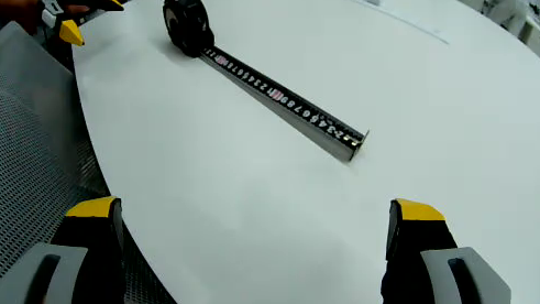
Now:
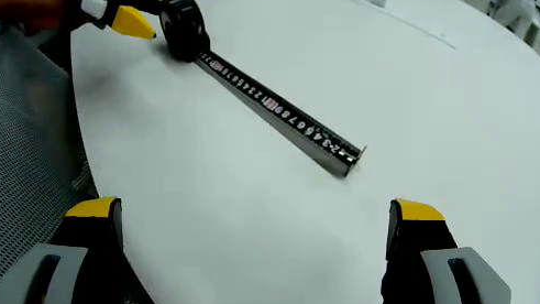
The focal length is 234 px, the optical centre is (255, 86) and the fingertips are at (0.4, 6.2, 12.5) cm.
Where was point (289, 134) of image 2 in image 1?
[295, 122]
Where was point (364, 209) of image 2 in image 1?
[369, 192]
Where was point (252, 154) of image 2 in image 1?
[260, 142]
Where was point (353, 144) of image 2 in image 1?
[356, 130]
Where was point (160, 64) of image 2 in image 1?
[165, 59]
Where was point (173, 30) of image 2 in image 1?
[178, 27]
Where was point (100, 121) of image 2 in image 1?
[104, 115]
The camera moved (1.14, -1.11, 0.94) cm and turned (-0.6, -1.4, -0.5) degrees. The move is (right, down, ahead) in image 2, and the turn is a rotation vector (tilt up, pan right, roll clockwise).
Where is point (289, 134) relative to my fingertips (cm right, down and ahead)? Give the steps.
Match in image 1: (295, 122)
Lens distortion: small
With the camera's turn undone = (295, 122) rotated by (0.6, 1.4, 0.5) degrees = (301, 120)
Disparity in y = 120 - 134 = -14 px
Pixels from centre = 120 - 86 = 34 px
Depth = (focal length × move down - pixels from centre × move ahead) / disparity = (234 × (-1.11) - 34 × 0.94) / (-14) = (-259.74 - 31.96) / (-14) = -291.7 / (-14) = 20.8 cm
Right of the camera = (x - centre x) × depth / focal length = (289 - 255) × 20.8 / 234 = 3.0 cm
Down from the camera = (y - centre y) × depth / focal length = (134 - 86) × 20.8 / 234 = 4.3 cm
From the fingertips = (right, down, depth) - fingertips = (3.0, 4.3, 20.8) - (0.4, 6.2, 12.5) = (2.6, -1.9, 8.3) cm
If I closed now, would that point be between the fingertips? no
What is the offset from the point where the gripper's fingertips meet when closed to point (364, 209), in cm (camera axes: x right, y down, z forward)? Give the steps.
Match in image 1: (369, 192)
Lens distortion: too large to triangulate
Depth by eye ≈ 14.8 cm
Right of the camera ≈ 8.4 cm
Down from the camera ≈ 9.5 cm
From the fingertips = (right, down, depth) - fingertips = (8.4, 9.5, 14.8) - (0.4, 6.2, 12.5) = (8.0, 3.3, 2.3) cm
If I closed now, would that point be between the fingertips? no
